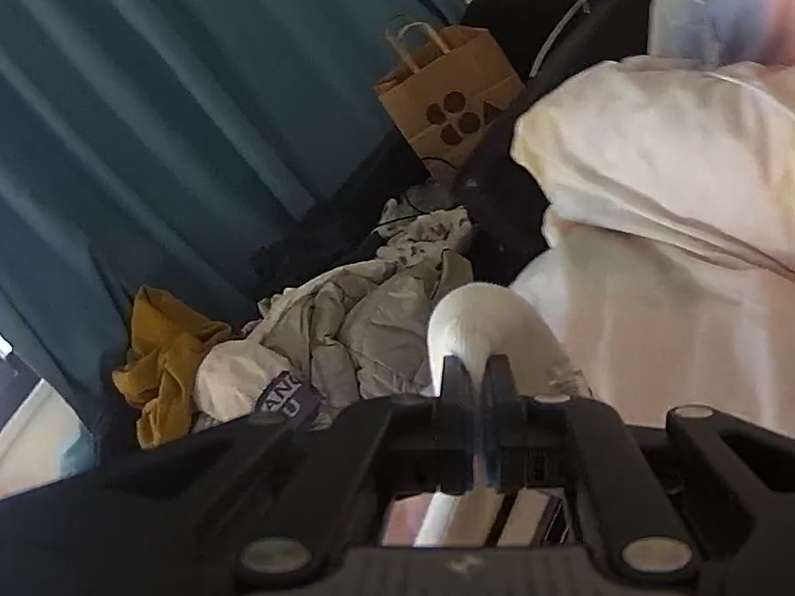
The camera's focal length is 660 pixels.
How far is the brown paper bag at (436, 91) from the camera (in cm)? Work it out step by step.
Physical size ≈ 29.1 cm
Edge pixels: (394, 122), (499, 48)
Size in pixels = sqrt((499 - 394)^2 + (122 - 48)^2) = 128 px
Depth = focal length * physical size / size in pixels = 660 * 29.1 / 128 = 150.0 cm
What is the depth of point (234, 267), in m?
1.451
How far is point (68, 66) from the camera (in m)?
1.291
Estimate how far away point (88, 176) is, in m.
1.291
